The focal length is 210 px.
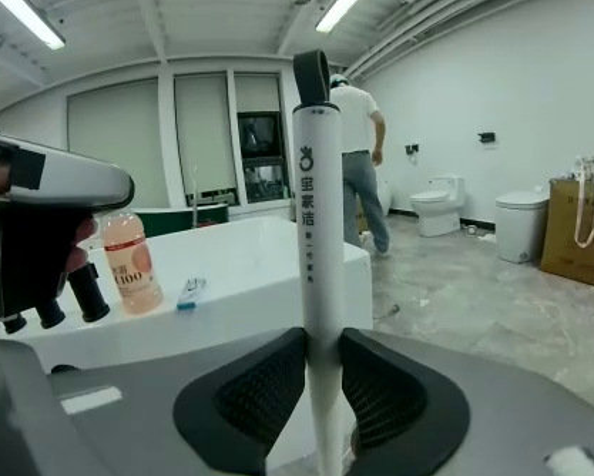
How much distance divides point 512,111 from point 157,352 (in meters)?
2.65

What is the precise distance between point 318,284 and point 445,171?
8.974ft

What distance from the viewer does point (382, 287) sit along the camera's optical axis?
1.21 metres

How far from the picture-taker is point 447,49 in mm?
1482

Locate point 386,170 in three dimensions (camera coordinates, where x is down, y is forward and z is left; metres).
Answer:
(-1.033, 2.986, -1.363)

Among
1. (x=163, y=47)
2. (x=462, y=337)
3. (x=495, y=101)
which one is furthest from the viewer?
(x=163, y=47)

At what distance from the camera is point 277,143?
306.0 centimetres

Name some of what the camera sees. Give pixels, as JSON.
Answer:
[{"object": "box", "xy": [580, 227]}]

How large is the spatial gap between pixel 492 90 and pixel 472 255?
1641 millimetres

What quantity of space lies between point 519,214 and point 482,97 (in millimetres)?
1389

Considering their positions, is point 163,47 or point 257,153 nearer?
point 163,47

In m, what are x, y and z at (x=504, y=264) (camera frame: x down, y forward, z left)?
(0.214, 1.069, -1.404)

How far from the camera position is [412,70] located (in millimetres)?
2012

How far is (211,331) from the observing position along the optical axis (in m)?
0.30

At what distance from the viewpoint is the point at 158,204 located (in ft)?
8.78

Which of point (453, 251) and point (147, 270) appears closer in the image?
point (147, 270)

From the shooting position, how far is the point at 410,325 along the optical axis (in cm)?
84.1

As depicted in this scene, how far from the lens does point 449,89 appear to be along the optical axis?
1674mm
